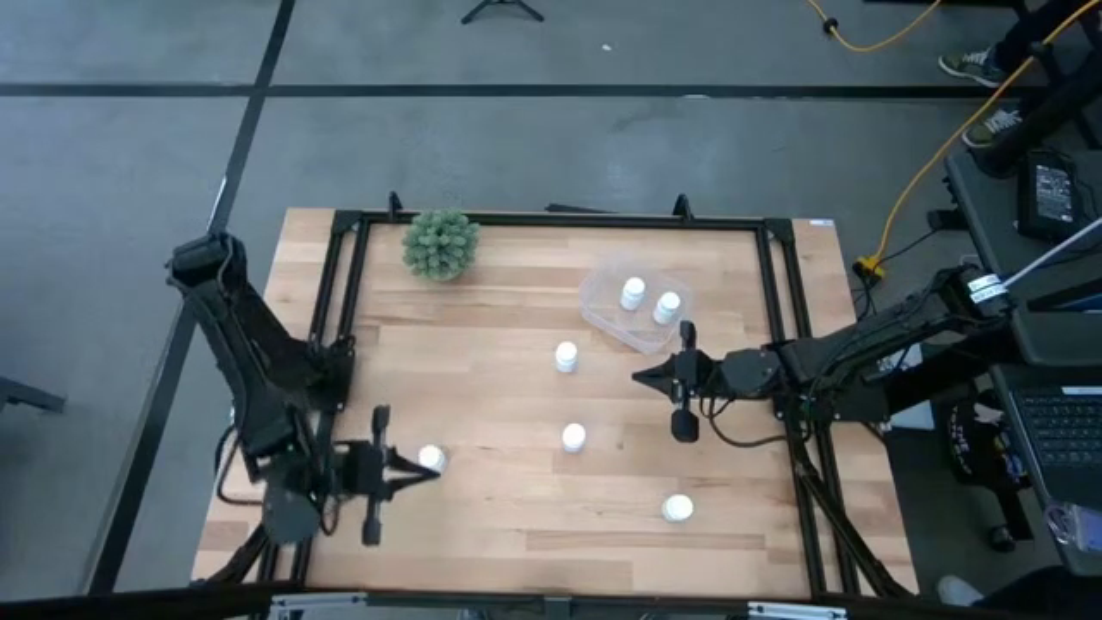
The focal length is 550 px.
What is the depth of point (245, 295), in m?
0.780
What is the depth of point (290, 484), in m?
0.648
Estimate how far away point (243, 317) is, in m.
0.803
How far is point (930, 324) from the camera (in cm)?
71.0
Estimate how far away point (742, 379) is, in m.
0.749
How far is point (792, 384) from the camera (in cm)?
79.7
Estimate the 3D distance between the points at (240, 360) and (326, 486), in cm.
19.3
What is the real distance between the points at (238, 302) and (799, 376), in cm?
81.4
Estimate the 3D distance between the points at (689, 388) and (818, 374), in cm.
18.2
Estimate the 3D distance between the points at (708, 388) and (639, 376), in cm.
13.2
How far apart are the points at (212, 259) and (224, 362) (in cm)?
14.4
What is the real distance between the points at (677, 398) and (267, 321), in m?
0.638
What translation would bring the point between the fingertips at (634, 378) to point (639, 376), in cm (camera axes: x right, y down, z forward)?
0.7, -0.4, -0.7
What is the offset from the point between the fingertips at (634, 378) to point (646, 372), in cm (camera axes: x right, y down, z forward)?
1.7, -1.0, -1.4
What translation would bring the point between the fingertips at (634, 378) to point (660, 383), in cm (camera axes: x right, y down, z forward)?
3.6, 0.4, -3.4
